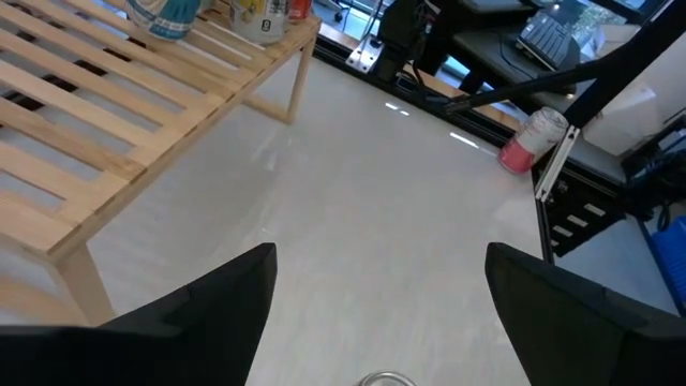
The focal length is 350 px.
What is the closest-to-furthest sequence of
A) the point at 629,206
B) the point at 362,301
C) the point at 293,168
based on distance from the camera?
the point at 362,301
the point at 293,168
the point at 629,206

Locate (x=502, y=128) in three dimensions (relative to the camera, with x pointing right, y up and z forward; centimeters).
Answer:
(34.5, 15.1, 76.3)

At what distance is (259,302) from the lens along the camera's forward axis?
0.092 meters

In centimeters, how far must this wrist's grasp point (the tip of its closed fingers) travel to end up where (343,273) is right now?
31.4

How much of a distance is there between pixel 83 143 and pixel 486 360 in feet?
1.448

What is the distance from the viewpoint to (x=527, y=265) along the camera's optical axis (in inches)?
3.37

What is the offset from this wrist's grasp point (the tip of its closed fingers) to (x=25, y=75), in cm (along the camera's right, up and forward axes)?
(-22.2, 9.9, 11.7)

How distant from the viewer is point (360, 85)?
0.702 meters

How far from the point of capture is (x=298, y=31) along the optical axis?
39.6 cm

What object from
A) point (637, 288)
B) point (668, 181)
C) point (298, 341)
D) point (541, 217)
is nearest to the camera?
point (298, 341)

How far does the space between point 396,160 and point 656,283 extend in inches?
98.84

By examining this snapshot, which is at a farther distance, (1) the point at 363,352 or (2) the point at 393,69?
(2) the point at 393,69

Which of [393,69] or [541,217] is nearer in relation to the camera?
[541,217]

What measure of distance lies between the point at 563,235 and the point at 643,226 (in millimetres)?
2451

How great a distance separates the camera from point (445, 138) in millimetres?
681

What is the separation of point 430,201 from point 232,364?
50.0 centimetres

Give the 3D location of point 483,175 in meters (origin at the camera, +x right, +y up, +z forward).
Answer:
(0.258, 0.040, 0.647)

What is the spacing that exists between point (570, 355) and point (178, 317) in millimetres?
77

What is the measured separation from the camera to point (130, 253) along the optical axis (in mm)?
347

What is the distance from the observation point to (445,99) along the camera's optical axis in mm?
738

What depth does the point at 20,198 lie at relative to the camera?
0.179 meters

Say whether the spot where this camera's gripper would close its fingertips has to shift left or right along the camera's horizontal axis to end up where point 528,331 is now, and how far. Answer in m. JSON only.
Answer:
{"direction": "right", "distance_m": 0.034}

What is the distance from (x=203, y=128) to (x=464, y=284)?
377 mm

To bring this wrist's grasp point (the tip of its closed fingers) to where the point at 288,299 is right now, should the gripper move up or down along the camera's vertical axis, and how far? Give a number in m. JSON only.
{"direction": "down", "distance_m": 0.092}

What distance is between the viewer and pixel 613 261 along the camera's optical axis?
2.147 m

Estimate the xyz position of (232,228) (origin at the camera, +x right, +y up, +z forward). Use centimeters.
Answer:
(-13.3, -3.8, 40.4)
